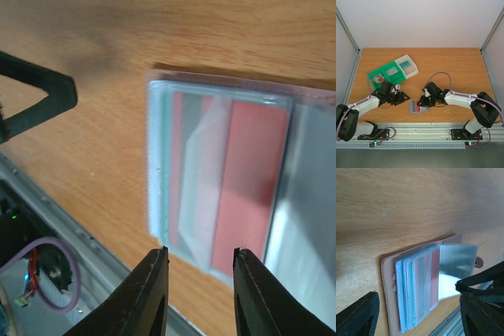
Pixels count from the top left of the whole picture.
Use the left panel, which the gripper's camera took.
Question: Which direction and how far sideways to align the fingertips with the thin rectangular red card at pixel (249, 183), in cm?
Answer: right 2.0 cm

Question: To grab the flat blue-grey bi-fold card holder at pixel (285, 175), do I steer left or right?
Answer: right

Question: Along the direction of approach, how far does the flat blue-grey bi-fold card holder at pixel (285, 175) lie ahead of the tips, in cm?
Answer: 2.3 cm

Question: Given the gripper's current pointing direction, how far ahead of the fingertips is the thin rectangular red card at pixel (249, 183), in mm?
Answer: 27 mm

